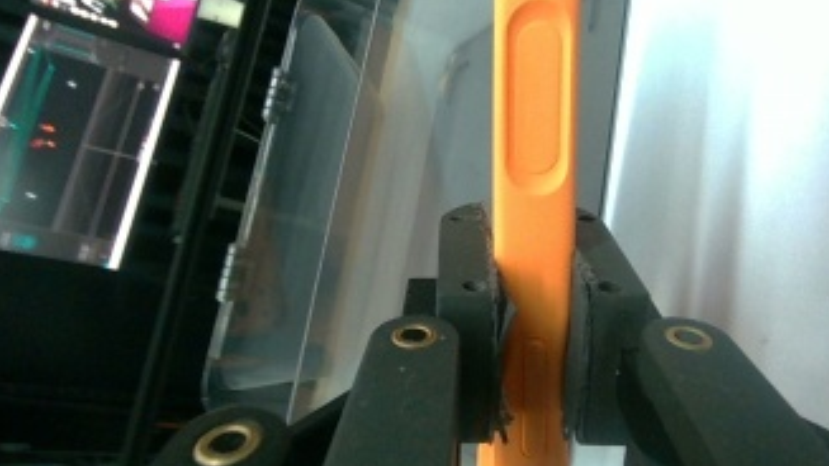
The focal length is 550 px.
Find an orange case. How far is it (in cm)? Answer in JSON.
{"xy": [523, 224], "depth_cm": 8.6}
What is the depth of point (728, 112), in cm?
16.8
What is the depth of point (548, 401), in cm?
8.7
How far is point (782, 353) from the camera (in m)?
0.139
